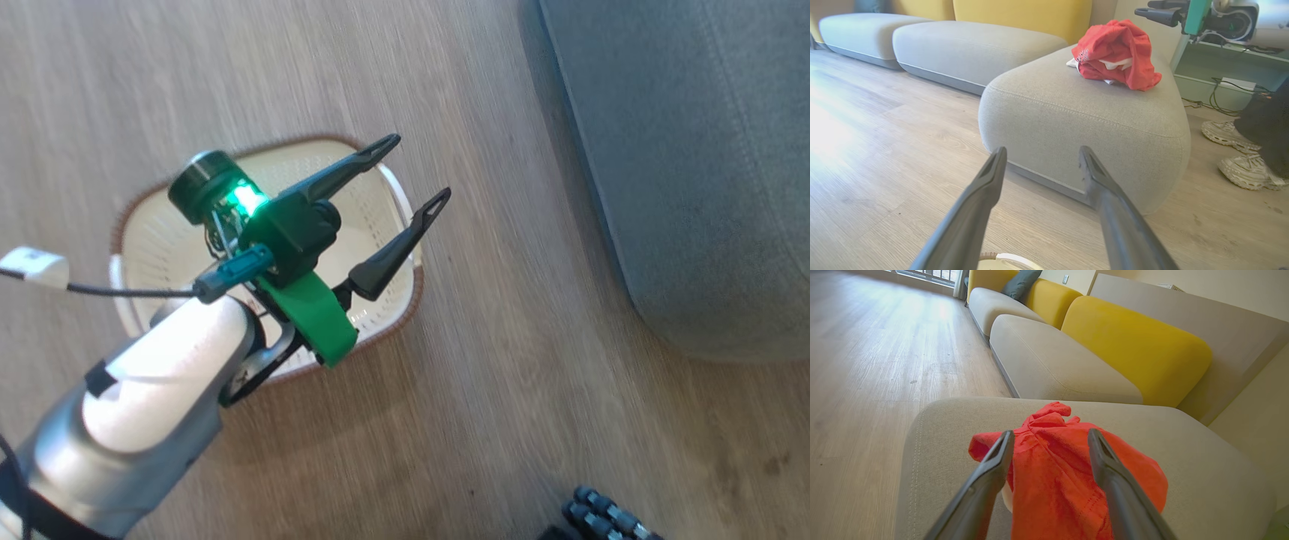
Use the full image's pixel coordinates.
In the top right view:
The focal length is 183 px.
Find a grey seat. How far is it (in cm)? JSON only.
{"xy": [1072, 113], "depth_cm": 44.5}
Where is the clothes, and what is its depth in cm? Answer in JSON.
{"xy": [1115, 53], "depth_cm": 44.7}
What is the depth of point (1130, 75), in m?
0.46
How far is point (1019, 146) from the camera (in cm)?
54.5
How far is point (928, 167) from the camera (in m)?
0.70
